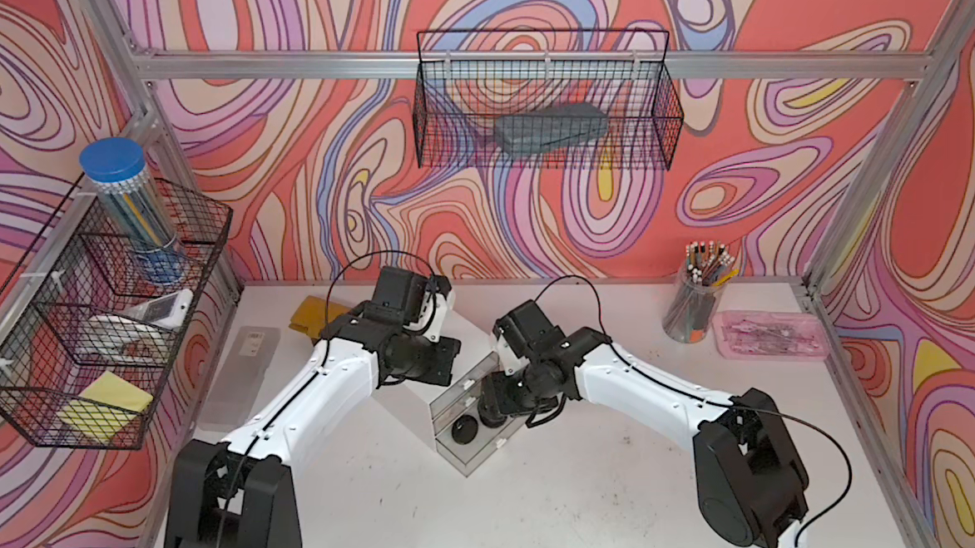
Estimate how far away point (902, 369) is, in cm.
101.0
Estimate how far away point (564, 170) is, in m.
1.089
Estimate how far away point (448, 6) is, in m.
0.874
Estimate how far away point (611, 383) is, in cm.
66.5
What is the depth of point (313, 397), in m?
0.556
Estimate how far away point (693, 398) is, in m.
0.603
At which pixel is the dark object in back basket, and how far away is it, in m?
(569, 120), 0.892 m
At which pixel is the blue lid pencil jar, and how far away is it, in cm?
(118, 169), 71.1 cm
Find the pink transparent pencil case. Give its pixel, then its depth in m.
(739, 335), 1.133 m
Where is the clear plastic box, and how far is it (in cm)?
(254, 347), 109.0 cm
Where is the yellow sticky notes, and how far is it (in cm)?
(108, 405), 63.7 cm
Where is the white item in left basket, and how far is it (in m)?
(170, 311), 0.742 m
